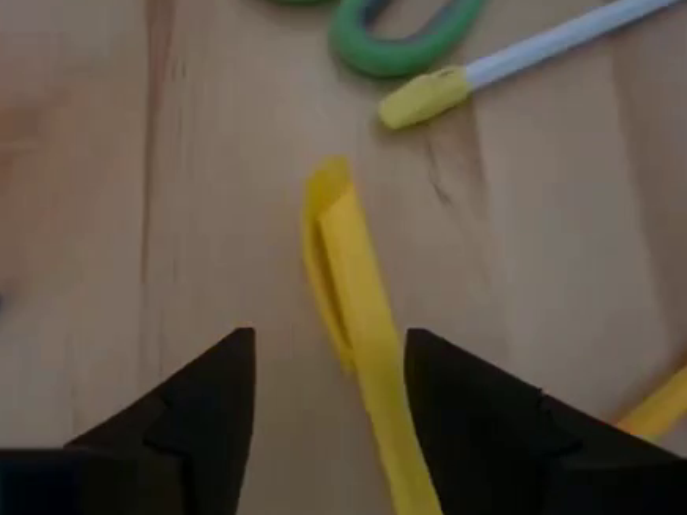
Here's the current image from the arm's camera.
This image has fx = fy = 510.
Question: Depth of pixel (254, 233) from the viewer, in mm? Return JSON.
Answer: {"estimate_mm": 132}

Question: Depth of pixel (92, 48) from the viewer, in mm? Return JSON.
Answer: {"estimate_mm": 142}

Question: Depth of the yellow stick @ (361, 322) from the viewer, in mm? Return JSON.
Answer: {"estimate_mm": 126}

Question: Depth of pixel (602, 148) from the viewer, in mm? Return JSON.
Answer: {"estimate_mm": 151}

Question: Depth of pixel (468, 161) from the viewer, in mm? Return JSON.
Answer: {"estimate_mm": 145}

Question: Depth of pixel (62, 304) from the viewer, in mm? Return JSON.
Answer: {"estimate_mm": 121}

